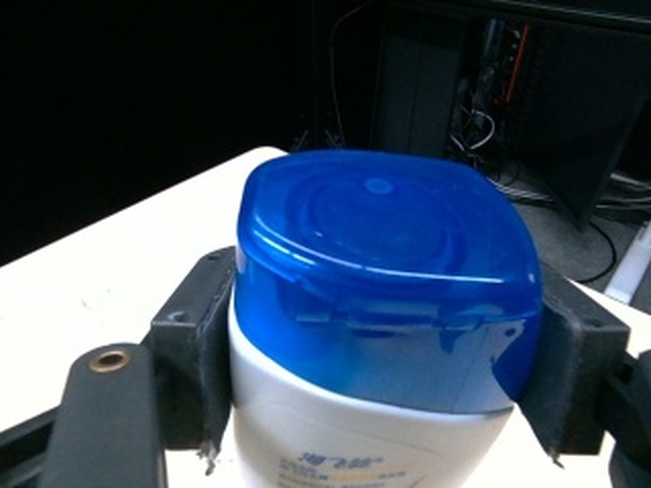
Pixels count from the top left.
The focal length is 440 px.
Query: How long would a straight line from pixel 432,120 to pixel 436,326 be? Measure in inches. Tell me briefly.
Result: They're about 54.4 inches apart.
Query: Between pixel 381,94 and pixel 15,344, which is further from where the shot was taken? Tell me briefly.
Result: Pixel 381,94 is farther.
Query: If you stretched a string from pixel 501,395 straight to pixel 15,344, how long would it be? Measure in inches. Tell me briefly.
Result: About 17.3 inches.
Query: Estimate depth: pixel 436,326. Measure in inches. Tell me briefly.
Result: Roughly 2.5 inches.
Query: the depth at pixel 395,74? Measure in inches. Tell me briefly.
Result: Roughly 52.5 inches.
Query: Depth of pixel 501,395 from the viewer? Measure in inches. Tell me briefly.
Result: Maybe 2.9 inches.
Query: Determine the distance from pixel 123,308 to pixel 381,94. Measure in inches. Tell me briefly.
Result: ~46.5 inches
